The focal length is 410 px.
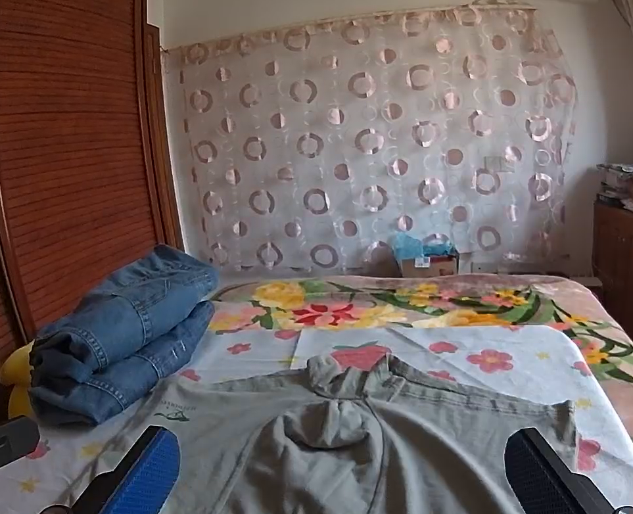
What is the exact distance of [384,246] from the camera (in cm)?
226.7

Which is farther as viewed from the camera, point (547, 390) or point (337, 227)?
point (337, 227)

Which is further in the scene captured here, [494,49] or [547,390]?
[494,49]

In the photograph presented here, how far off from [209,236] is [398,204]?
113.8 centimetres

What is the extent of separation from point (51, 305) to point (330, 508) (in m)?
0.979

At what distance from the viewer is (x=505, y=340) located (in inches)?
17.84

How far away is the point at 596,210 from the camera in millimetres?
1906

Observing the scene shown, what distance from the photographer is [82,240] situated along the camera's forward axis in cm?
107.1

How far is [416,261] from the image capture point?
80.03 inches

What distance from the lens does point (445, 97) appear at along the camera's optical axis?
2028 millimetres

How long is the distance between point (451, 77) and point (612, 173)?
977 mm

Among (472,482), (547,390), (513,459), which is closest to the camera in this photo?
(513,459)

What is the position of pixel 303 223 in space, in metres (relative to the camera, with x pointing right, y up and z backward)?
(-0.074, 0.187, -2.350)

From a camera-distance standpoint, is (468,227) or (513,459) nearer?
(513,459)

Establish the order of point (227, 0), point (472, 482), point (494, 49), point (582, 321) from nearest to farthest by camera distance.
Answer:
point (472, 482), point (582, 321), point (494, 49), point (227, 0)

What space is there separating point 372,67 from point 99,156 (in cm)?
149.9

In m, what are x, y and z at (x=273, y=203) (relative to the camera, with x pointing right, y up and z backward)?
(-0.245, 0.307, -2.369)

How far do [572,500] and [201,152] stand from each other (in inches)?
100.66

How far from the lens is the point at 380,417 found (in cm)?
33.2

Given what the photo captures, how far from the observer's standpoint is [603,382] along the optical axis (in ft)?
2.402

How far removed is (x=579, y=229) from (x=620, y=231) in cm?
32.0

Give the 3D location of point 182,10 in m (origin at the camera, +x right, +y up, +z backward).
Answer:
(-0.865, 1.634, -2.280)

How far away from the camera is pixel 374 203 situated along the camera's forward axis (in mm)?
2240
